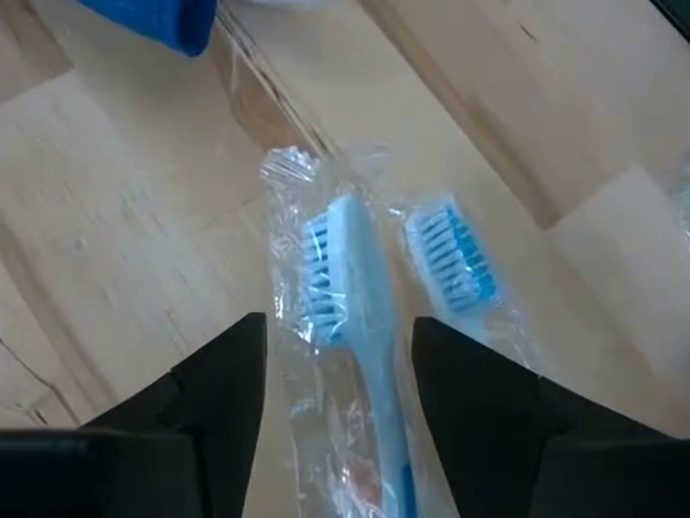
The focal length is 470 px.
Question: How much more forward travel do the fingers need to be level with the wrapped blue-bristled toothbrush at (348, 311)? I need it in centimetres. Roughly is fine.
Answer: The remaining forward travel before the fingers are even with the wrapped blue-bristled toothbrush at (348, 311) is 1 centimetre.

